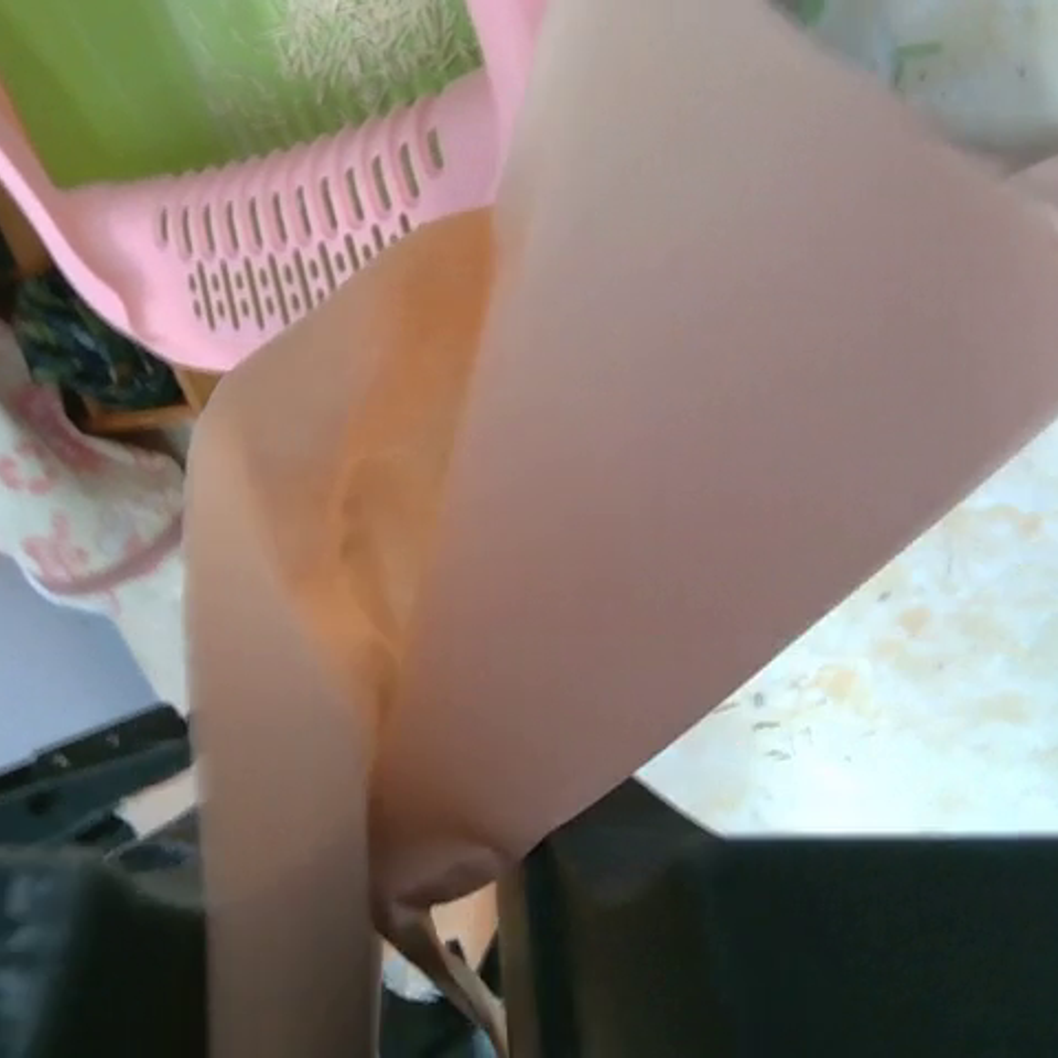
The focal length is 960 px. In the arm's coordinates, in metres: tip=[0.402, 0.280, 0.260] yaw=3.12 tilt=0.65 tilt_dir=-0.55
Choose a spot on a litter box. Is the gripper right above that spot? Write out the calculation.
Litter box: pixel (208, 203)
Where the gripper would land: (850, 283)
Offset right in the picture ≈ -0.209 m
Offset up in the picture ≈ 0.015 m
Picture right, in the arm's axes = (cos(yaw), sin(yaw)) = (cos(3.12), sin(3.12)) = (-1.000, 0.022)
Picture up, in the arm's axes = (-sin(yaw), cos(yaw)) = (-0.022, -1.000)
Move = offset right * picture right + offset up * picture up = -0.209 * (-1.000, 0.022) + 0.015 * (-0.022, -1.000) = (0.209, -0.020) m
Target = tip + move = (0.402, 0.280) + (0.209, -0.020) = (0.611, 0.260) m
Length of the move = sqrt(0.209^2 + (-0.020)^2) = 0.210 m
Lined up (within 0.02 m)? 0.210 >= 0.02, so no
